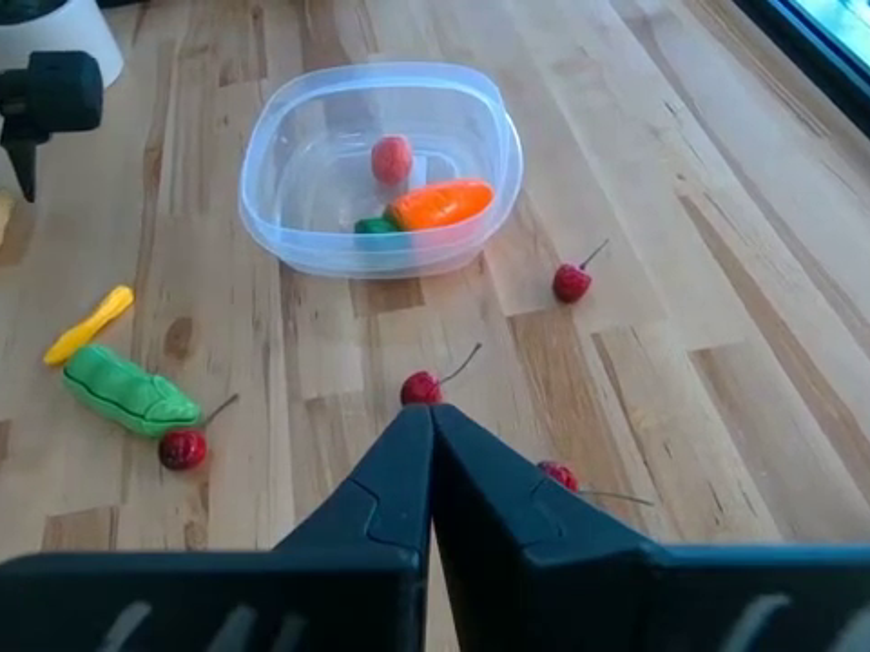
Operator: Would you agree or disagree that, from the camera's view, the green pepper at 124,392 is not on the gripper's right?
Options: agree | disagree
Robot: agree
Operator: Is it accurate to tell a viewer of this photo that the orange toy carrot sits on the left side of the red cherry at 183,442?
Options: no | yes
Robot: no
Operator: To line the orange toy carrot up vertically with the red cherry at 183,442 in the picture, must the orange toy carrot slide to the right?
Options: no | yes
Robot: no
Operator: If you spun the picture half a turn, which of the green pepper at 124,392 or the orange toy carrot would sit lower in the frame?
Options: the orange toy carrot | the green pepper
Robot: the orange toy carrot
